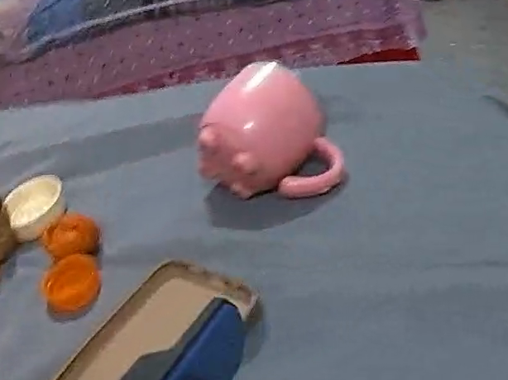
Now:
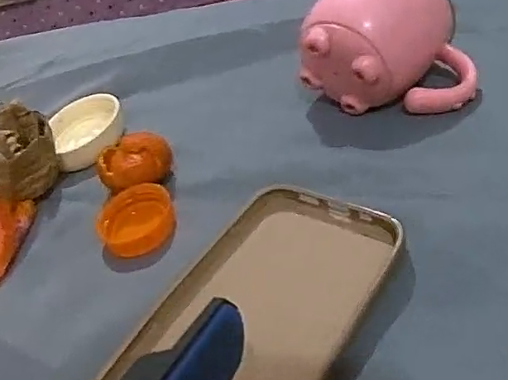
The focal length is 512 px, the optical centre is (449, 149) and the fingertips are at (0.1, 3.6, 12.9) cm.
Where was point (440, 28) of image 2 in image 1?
[309, 126]
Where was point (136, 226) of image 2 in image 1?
[71, 287]
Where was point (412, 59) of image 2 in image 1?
[283, 153]
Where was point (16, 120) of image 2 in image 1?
out of view
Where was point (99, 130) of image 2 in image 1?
[46, 208]
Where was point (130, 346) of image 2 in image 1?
out of view
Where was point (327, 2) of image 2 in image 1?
[218, 105]
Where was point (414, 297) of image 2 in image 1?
[266, 348]
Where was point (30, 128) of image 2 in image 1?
out of view
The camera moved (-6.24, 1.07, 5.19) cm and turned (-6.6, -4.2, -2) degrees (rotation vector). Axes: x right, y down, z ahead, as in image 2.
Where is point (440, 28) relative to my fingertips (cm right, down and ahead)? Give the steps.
In image 1: (309, 126)
Lens distortion: small
With the camera's turn undone = (309, 126) rotated by (6.6, 4.2, 2) degrees = (349, 63)
Shift in x = 349 - 440 = -91 px
Pixels from centre = 349 - 449 = -100 px
Depth = (focal length · move right - pixels from centre · move ahead) / shift = (512 · (-6.24) - (-100) · 5.19) / (-91) = (-3194.88 - (-519)) / (-91) = -2675.88 / (-91) = 29.4 cm
Right of the camera ≈ -0.5 cm
Down from the camera ≈ -7.1 cm
From the fingertips = (right, down, depth) - fingertips = (-0.5, -7.1, 29.4) - (0.1, 3.6, 12.9) = (-0.6, -10.7, 16.5) cm
Would closing now pinch that exact spot? no
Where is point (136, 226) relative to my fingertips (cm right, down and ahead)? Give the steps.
In image 1: (71, 287)
Lens distortion: too large to triangulate
Depth ≈ 20.2 cm
Right of the camera ≈ -14.4 cm
Down from the camera ≈ 3.5 cm
From the fingertips = (right, down, depth) - fingertips = (-14.4, 3.5, 20.2) - (0.1, 3.6, 12.9) = (-14.5, -0.1, 7.3) cm
Would closing now pinch that exact spot? no
